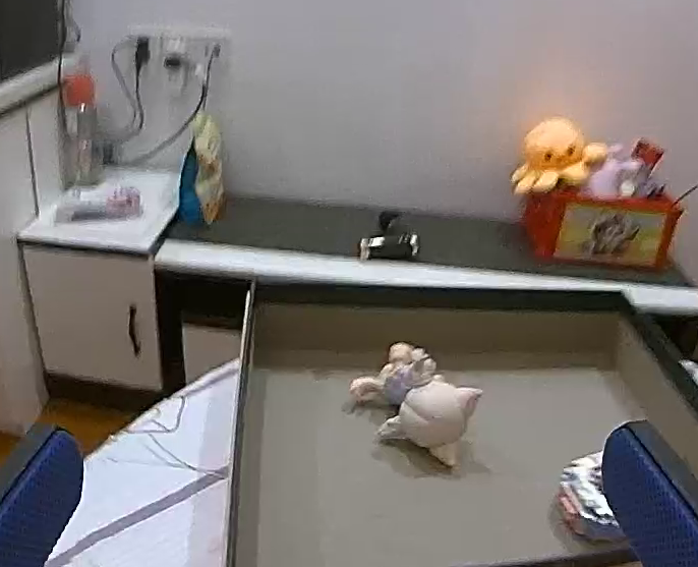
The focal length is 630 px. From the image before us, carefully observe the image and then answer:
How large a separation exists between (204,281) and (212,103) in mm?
463

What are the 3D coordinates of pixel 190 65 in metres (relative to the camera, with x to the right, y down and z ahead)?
(-0.365, -0.499, 1.352)

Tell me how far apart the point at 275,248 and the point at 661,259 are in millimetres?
876

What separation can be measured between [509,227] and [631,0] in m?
0.63

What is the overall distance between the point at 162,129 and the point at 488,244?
81.2 cm

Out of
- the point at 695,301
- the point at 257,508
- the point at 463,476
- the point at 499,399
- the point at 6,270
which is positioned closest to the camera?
the point at 257,508

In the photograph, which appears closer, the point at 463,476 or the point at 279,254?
the point at 463,476

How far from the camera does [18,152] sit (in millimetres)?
1123

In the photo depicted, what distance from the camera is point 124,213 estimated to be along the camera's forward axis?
49.27 inches

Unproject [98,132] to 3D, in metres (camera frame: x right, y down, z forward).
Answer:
(-0.597, -0.353, 1.377)

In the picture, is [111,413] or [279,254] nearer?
[279,254]

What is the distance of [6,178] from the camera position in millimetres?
1094

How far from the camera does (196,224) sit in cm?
134.0

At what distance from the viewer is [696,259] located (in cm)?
155.7

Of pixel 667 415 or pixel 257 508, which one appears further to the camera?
pixel 667 415

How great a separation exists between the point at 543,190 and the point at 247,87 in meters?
0.71

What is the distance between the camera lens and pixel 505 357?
45.3cm

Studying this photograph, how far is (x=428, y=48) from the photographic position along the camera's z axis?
1336 mm

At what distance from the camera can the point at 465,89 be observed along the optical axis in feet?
4.52

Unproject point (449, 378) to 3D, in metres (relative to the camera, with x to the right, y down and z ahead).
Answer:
(0.070, 0.067, 0.435)

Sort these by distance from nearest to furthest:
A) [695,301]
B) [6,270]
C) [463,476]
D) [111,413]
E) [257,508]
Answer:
[257,508], [463,476], [6,270], [695,301], [111,413]

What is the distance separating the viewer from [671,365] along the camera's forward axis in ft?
1.24

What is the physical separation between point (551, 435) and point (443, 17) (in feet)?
3.77
